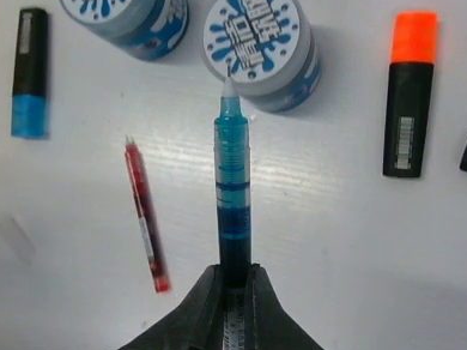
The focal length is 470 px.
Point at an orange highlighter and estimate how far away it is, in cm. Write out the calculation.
Location: (416, 34)
Opposite edges: (401, 176), (417, 11)
Span in the image = √((417 - 401)² + (176 - 11)²) = 166 px
Real span ≈ 10.5 cm
Distance from the camera = focal length · real span / span in the image = 470 · 10.5 / 166 = 29.7 cm
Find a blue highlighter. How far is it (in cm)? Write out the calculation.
Location: (30, 83)
Opposite edges: (29, 138), (30, 8)
Span in the image = √((30 - 29)² + (138 - 8)²) = 130 px
Real span ≈ 10.4 cm
Distance from the camera = focal length · real span / span in the image = 470 · 10.4 / 130 = 37.6 cm
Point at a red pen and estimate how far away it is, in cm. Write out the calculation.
Location: (137, 169)
Opposite edges: (129, 136), (162, 291)
Span in the image = √((162 - 129)² + (291 - 136)²) = 158 px
Real span ≈ 12.2 cm
Distance from the camera = focal length · real span / span in the image = 470 · 12.2 / 158 = 36.3 cm
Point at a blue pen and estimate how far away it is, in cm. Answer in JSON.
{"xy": [232, 131], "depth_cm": 12.1}
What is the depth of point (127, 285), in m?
0.367
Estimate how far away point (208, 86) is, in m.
0.348
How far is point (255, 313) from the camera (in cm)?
10.2
